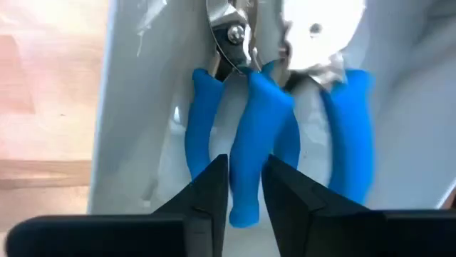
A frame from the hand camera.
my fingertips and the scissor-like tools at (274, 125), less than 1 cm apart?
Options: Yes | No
No
